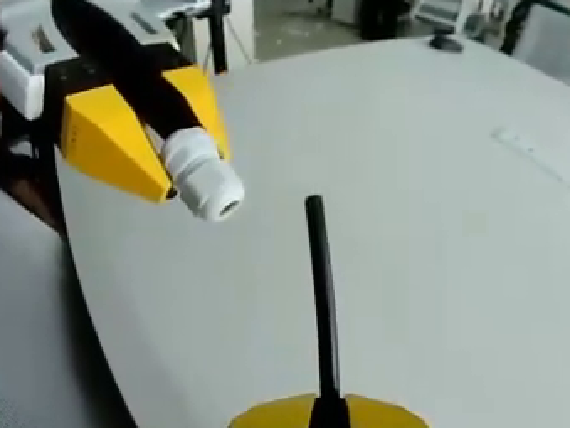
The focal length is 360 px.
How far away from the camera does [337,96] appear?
57.0cm

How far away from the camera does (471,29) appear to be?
2482 mm

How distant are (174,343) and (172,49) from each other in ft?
0.684

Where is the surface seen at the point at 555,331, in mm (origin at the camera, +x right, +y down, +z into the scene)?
(239, 105, 237)

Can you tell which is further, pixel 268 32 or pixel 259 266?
pixel 268 32

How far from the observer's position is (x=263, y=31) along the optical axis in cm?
355.9

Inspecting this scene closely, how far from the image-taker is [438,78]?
2.179 feet

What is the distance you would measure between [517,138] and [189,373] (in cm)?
57.0

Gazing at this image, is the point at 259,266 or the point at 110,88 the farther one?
the point at 259,266

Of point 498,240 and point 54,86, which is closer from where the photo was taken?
point 54,86

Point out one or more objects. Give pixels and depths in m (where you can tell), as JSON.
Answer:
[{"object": "gland", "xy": [209, 185], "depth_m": 0.109}, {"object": "cable", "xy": [318, 294]}]

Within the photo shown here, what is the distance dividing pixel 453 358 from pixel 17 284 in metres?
0.378

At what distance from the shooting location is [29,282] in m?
0.269

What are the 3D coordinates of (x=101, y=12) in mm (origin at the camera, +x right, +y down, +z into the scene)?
(-91, -98, 136)

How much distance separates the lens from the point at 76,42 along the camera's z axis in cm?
12.3

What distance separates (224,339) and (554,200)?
0.430 metres

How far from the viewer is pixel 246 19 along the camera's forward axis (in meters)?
1.841

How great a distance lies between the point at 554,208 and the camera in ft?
1.172
